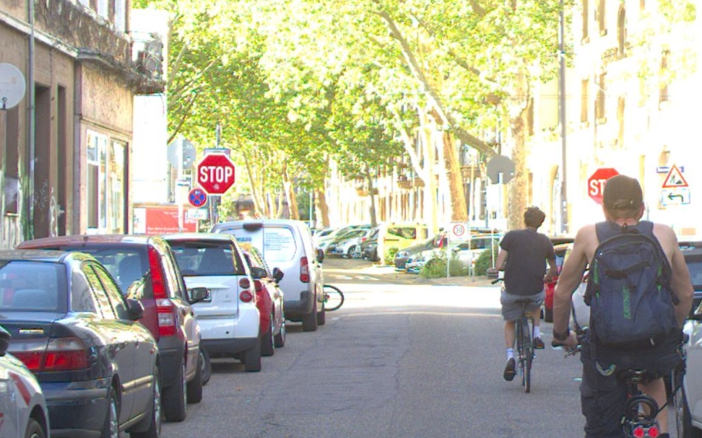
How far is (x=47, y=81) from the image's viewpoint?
111 ft

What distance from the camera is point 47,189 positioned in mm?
38124

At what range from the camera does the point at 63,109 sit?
134 feet

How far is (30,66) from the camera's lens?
111ft

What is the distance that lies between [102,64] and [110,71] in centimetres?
44

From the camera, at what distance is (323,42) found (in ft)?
262

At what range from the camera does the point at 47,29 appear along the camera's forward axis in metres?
37.7

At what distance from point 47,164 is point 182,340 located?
18.7m

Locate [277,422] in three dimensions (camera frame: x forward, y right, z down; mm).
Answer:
(20123, -595, 1646)

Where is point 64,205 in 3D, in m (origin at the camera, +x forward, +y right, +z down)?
(40.73, -4.68, -0.22)

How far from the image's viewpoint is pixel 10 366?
12228 mm

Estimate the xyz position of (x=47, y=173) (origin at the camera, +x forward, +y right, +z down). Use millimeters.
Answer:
(38097, -4631, -692)

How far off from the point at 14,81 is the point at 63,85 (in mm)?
6814

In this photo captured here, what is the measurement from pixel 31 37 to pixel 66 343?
22780 mm

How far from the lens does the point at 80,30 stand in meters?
41.2

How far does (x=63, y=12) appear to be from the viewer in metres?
39.3
